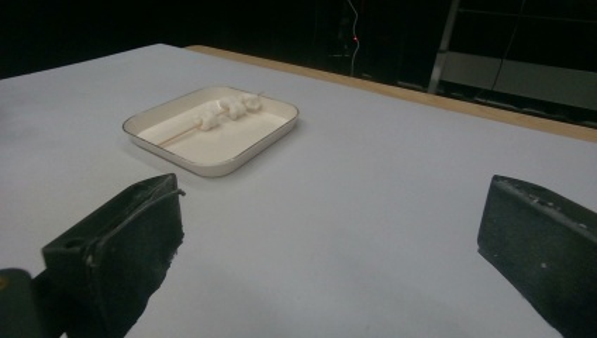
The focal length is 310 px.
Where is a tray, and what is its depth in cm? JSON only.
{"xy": [211, 165], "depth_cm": 26.2}
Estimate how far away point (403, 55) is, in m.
1.697
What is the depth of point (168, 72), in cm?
51.5
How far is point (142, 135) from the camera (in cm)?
33.3
